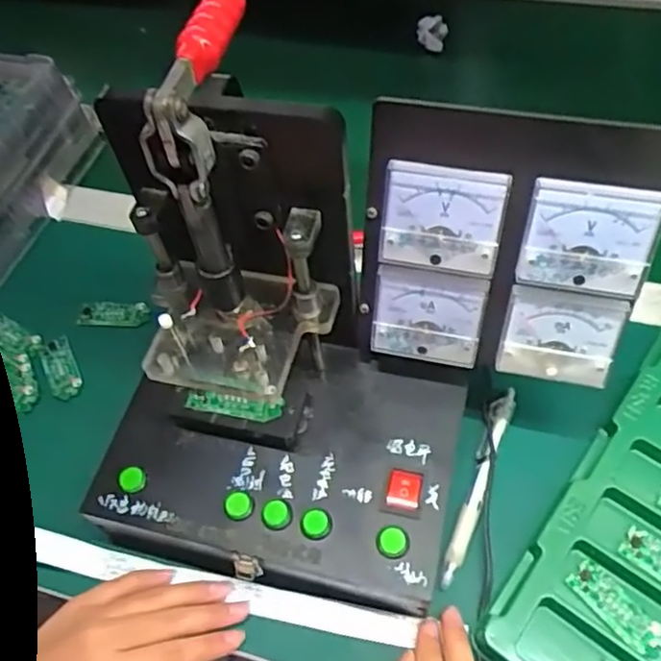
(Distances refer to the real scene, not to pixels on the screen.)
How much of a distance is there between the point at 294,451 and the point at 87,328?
0.770ft

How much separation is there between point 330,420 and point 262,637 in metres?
0.137

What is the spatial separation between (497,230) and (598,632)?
0.238 metres

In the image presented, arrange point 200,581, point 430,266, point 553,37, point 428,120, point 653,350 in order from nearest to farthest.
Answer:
point 428,120, point 430,266, point 200,581, point 653,350, point 553,37

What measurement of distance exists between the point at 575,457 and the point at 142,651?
29.9cm

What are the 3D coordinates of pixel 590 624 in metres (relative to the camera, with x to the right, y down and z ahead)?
(0.150, 0.170, 0.377)

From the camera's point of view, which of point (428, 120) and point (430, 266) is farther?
point (430, 266)

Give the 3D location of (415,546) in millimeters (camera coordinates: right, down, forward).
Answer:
(48, 122, 369)

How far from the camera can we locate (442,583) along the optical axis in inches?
15.91

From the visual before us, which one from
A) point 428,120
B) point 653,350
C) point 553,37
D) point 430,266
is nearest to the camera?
point 428,120

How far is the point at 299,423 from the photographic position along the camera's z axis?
1.363 feet

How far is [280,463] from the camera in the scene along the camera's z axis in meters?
0.401

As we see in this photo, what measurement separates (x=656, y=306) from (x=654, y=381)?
7.9 cm

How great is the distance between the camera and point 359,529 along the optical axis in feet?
1.237

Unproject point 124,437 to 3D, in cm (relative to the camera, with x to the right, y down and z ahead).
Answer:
(-13.2, 6.9, 41.7)

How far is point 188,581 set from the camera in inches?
16.10

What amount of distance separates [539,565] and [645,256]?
0.191 meters

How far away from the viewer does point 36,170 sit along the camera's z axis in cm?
60.8

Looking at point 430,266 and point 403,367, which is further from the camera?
point 403,367

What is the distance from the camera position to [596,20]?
75.3cm

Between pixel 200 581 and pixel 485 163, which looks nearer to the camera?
pixel 485 163

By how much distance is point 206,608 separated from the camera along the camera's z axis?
1.297 ft

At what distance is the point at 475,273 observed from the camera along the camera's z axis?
36.3 centimetres
